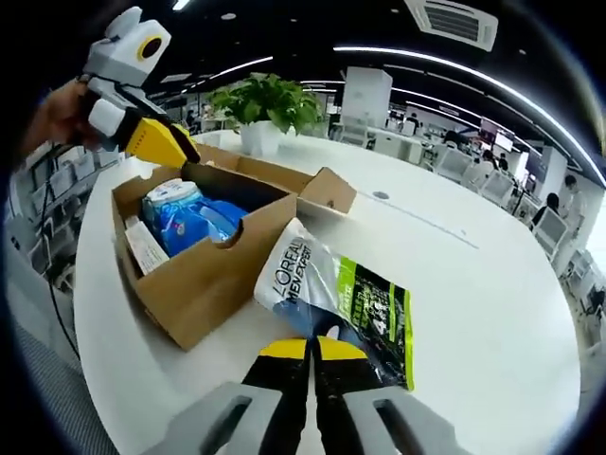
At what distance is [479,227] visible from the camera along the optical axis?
38.4 centimetres

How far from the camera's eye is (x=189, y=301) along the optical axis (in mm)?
118

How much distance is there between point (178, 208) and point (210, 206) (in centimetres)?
6.0

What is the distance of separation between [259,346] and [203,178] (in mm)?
253

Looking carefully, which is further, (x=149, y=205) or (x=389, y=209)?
(x=389, y=209)

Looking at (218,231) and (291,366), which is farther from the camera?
(218,231)

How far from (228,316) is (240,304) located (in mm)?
17

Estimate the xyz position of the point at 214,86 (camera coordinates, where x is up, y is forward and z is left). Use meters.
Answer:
(4.846, 4.180, 3.003)

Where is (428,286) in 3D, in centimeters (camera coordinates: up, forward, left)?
(-5.5, 22.0, -14.8)

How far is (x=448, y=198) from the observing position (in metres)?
0.51

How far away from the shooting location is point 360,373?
6.9cm

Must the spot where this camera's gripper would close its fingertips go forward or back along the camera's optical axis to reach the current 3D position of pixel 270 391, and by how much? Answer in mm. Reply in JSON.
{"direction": "back", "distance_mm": 72}

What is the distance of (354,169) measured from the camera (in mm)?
584

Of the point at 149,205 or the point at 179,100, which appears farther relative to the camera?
the point at 179,100

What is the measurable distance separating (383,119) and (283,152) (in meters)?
4.92

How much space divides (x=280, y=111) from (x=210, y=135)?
0.30 metres

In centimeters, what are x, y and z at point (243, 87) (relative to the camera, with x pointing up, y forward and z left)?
(44.1, 41.2, 19.2)

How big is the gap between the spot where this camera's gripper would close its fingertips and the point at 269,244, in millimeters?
86

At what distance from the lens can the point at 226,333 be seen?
6.12 inches

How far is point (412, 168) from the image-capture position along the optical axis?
2.493 ft

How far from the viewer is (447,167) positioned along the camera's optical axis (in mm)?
1885

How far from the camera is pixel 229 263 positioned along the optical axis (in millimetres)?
141

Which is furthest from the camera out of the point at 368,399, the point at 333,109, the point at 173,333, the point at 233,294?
the point at 333,109

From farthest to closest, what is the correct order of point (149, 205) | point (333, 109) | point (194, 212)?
point (333, 109)
point (149, 205)
point (194, 212)

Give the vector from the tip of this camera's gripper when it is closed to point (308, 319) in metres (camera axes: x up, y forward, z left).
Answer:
(0.009, -0.011, 0.014)

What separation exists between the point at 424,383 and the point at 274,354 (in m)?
0.14

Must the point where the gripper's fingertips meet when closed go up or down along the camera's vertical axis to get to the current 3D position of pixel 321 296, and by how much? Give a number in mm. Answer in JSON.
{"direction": "up", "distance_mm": 21}
